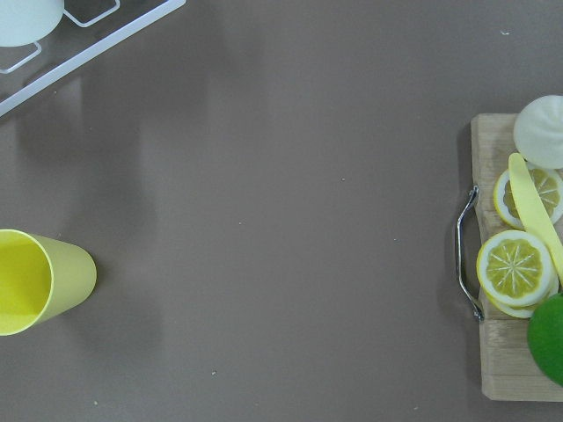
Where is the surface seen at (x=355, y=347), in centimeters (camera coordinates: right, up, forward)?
(6.3, -11.5, 34.9)

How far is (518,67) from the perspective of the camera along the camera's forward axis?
366 millimetres

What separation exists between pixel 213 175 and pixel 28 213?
0.176m

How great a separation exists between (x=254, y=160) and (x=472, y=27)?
23.3 cm

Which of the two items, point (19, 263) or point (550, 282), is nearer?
point (550, 282)

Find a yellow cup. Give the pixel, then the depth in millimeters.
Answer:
(36, 282), 355 millimeters

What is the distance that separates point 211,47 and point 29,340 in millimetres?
315

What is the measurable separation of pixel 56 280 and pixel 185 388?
14.2 cm

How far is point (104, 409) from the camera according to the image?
35.6 centimetres

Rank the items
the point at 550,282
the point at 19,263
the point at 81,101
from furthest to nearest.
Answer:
1. the point at 81,101
2. the point at 19,263
3. the point at 550,282

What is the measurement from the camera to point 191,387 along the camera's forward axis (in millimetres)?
354

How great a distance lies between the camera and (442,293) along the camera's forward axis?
35.0 centimetres

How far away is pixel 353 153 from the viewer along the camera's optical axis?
1.204 feet

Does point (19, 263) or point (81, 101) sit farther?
point (81, 101)

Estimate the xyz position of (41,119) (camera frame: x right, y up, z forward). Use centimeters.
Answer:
(-22.8, 9.0, 38.7)

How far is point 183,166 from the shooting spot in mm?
375

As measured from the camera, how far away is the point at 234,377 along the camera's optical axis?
35.2cm

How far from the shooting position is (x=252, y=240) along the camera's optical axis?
1.194 ft
